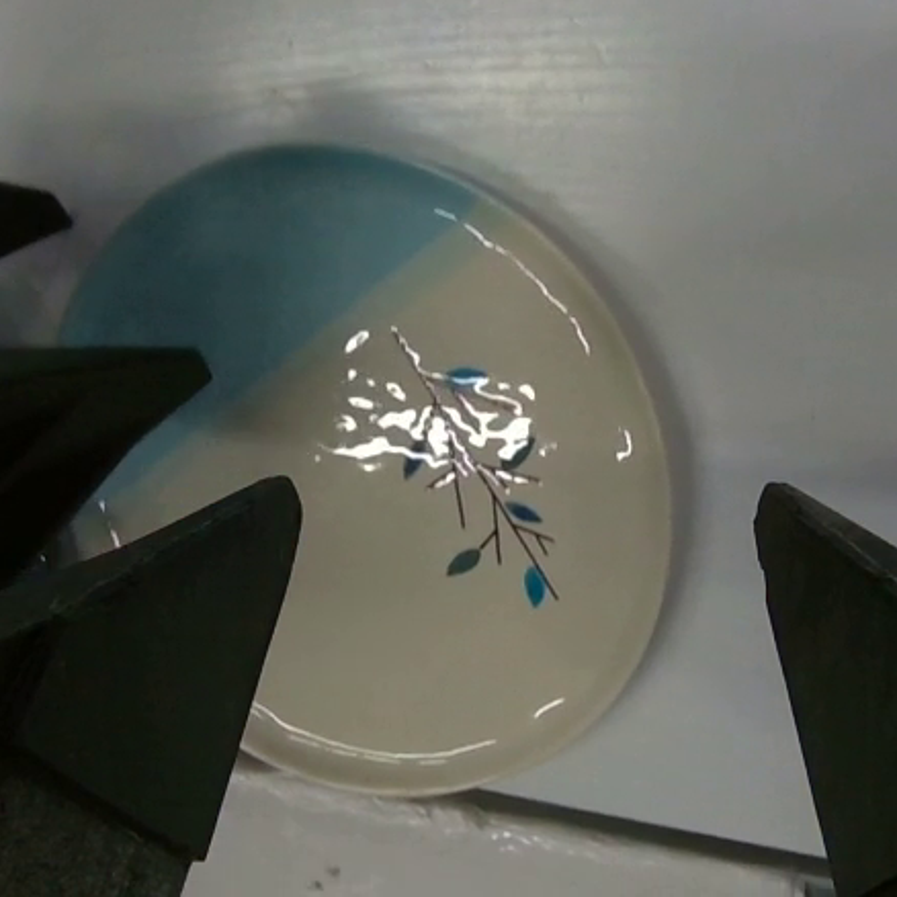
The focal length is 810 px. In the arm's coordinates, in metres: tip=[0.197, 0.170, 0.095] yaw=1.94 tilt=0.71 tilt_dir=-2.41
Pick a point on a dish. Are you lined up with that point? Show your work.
Dish: at (410, 353)
Where the gripper would land if lowered vertically: (621, 408)
Gap right in the image ~ -0.062 m
Gap up in the image ~ 0.013 m
Image right, in the arm's axes = (cos(yaw), sin(yaw)) = (cos(1.94), sin(1.94)) = (-0.361, 0.933)
Image up, in the arm's axes = (-sin(yaw), cos(yaw)) = (-0.933, -0.361)
Move = gap right * image right + gap up * image up = -0.062 * (-0.361, 0.933) + 0.013 * (-0.933, -0.361) = (0.010, -0.063) m
Target = tip + move = (0.197, 0.170) + (0.010, -0.063) = (0.207, 0.107) m
Distance to move = sqrt(0.010**2 + (-0.063)**2) = 0.064 m
Lined up (within 0.02 m)? 0.064 >= 0.02, so no
